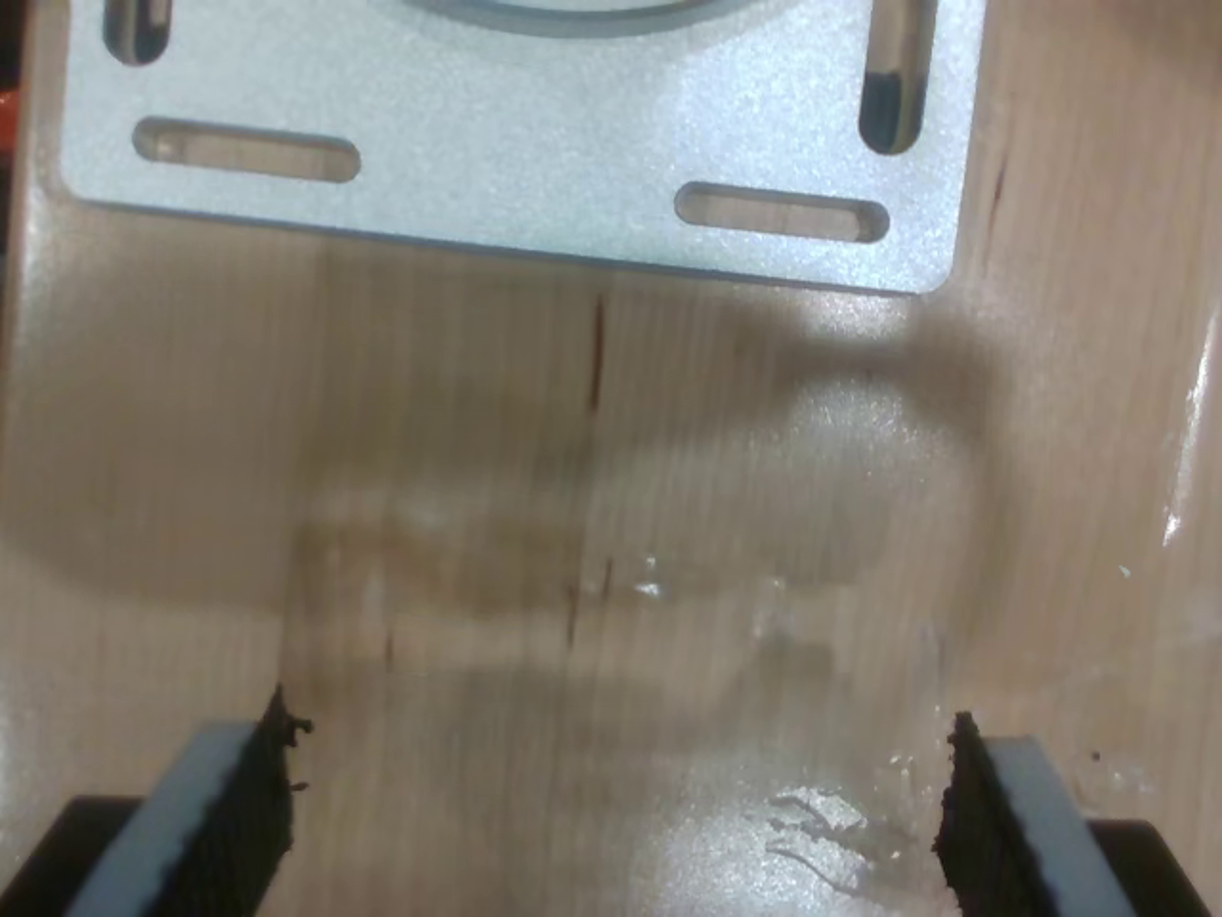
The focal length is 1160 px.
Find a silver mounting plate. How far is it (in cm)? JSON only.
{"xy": [516, 132], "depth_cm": 17.2}
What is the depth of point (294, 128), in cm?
16.9
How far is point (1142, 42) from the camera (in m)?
0.180
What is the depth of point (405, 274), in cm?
17.8
